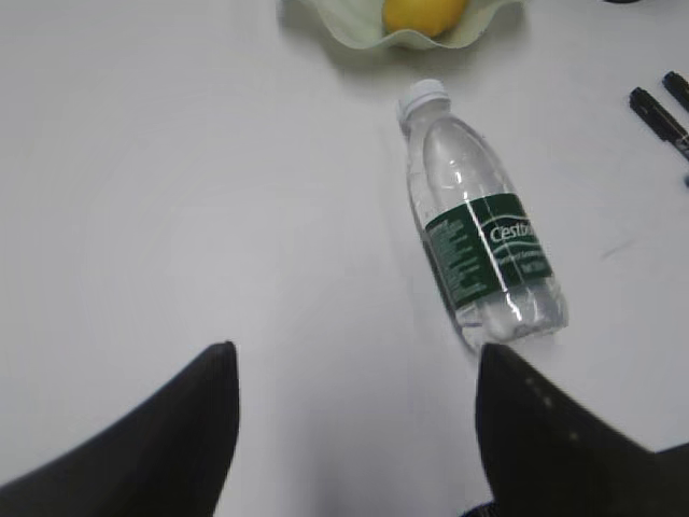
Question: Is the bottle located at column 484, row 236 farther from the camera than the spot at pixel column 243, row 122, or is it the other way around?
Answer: The spot at pixel column 243, row 122

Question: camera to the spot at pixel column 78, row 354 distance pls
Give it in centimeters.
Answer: Roughly 31.1 centimeters

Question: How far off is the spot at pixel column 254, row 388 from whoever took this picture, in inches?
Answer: Roughly 12.2 inches

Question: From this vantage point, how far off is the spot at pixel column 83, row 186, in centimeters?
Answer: Roughly 35.0 centimeters

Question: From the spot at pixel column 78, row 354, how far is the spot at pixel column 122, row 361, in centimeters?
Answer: Roughly 2.6 centimeters

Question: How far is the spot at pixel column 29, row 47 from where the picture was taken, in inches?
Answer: Roughly 15.3 inches

